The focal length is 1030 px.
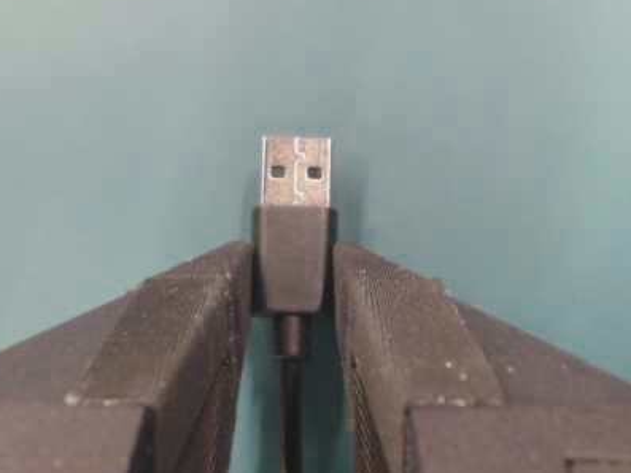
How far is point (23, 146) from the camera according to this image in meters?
0.184

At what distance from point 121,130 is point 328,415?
0.062 meters

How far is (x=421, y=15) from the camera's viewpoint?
0.601ft

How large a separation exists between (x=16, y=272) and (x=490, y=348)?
10.0 cm

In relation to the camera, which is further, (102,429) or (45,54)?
(45,54)

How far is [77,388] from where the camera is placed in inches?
3.57

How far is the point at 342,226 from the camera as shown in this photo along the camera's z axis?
172mm

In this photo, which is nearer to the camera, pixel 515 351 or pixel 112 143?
pixel 515 351

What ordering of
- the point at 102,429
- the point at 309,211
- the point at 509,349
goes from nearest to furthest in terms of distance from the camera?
the point at 102,429 → the point at 509,349 → the point at 309,211

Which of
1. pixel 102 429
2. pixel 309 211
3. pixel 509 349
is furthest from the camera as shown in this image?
pixel 309 211

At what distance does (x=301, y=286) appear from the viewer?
0.545 ft

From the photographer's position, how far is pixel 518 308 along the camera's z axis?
16.5 centimetres

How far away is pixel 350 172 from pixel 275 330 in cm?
3.0

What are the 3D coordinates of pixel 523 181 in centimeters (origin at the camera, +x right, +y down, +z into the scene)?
(3.4, -0.9, 17.2)

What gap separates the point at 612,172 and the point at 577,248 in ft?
0.047

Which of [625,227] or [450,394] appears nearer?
[450,394]

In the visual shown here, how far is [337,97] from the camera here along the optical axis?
0.590 feet

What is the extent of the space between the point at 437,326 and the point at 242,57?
0.289ft

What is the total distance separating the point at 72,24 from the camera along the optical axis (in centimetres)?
19.0

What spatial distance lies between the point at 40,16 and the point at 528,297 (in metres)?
0.102

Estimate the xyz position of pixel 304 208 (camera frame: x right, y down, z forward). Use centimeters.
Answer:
(-0.2, -0.4, 16.7)

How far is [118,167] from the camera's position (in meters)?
0.180

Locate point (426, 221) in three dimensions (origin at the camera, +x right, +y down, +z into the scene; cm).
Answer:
(1.8, -0.2, 17.1)
